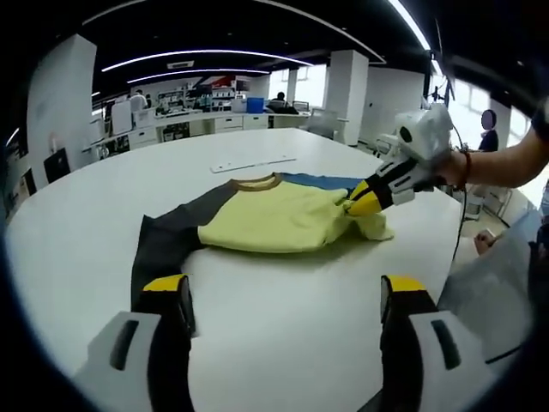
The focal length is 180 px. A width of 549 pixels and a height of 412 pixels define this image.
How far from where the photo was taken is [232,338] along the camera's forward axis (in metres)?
0.145

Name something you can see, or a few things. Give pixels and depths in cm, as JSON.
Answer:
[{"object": "white table", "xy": [283, 342], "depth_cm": 14.6}, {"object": "thin white strip", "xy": [253, 163], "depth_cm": 56.8}]

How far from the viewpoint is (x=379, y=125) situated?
13.800 ft

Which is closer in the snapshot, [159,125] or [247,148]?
[247,148]

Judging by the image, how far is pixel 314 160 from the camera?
0.650m

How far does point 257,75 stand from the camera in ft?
19.393

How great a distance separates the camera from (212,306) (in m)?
0.174

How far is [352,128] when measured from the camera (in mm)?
4106

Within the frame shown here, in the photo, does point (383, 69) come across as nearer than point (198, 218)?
No

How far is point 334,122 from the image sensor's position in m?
2.760

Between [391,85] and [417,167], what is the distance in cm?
522.1

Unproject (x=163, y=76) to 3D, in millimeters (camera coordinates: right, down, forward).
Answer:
(-4213, -4440, 4198)

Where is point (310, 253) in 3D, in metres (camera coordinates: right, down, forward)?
(0.043, 0.077, 0.261)

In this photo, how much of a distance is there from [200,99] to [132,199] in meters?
5.754

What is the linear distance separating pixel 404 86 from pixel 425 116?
5089 mm

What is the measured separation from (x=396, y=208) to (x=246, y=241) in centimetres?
37.0

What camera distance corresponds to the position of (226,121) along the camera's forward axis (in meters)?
2.169

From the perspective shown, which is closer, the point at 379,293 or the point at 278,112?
the point at 379,293
